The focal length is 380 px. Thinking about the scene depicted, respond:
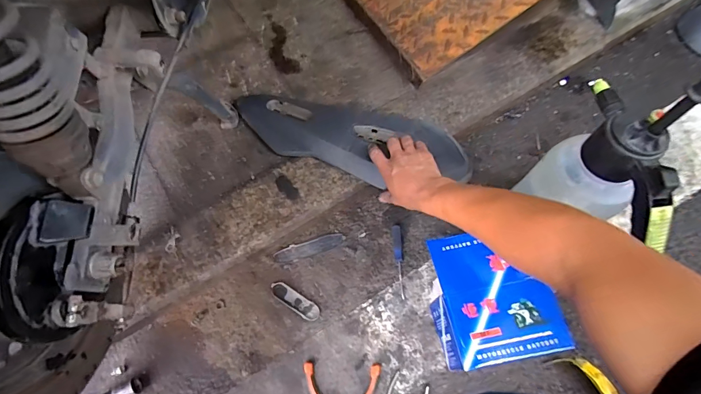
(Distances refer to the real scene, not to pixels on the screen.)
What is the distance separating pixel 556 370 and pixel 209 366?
541mm

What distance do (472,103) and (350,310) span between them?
44.7cm

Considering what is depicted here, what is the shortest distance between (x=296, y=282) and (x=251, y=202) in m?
0.16

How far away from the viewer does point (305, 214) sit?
64.7 cm

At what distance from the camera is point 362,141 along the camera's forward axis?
2.193 feet

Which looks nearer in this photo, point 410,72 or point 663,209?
point 663,209

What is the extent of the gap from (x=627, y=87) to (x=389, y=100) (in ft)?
1.62

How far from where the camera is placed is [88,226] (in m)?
0.36

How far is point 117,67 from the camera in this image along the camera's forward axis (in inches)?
16.35

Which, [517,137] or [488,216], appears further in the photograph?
[517,137]

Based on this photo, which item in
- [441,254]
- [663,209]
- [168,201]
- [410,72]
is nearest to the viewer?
[663,209]

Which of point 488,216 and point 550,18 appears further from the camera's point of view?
point 550,18

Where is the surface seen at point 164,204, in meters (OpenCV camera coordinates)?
(-0.329, 0.013, 0.653)

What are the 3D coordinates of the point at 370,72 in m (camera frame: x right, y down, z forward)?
(0.040, -0.245, 0.744)

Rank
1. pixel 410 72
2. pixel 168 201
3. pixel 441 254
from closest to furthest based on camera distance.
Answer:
pixel 441 254, pixel 168 201, pixel 410 72

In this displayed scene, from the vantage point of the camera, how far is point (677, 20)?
834mm

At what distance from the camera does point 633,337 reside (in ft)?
0.78

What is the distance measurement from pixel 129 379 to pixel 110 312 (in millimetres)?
255

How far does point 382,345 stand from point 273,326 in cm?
18.3

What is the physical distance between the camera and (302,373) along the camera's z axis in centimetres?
58.4

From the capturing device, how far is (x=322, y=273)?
65.4cm

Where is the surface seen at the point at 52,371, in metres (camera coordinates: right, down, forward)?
(-0.335, 0.196, 0.412)

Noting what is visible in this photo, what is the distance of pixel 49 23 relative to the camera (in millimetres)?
345
